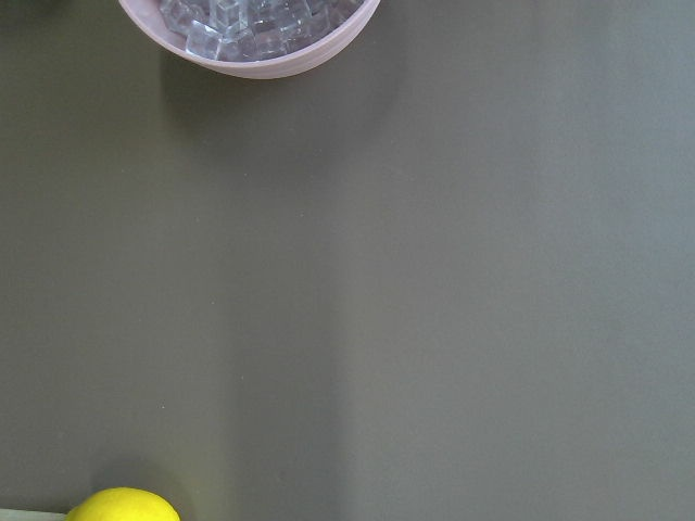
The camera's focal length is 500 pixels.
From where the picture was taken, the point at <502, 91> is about 39 centimeters away.
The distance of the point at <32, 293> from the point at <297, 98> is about 28 centimeters.
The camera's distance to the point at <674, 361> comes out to 37 centimeters.
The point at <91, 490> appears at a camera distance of 42 centimeters.
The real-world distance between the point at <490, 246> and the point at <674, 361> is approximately 16 centimeters.
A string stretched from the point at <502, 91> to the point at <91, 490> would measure 47 centimeters.
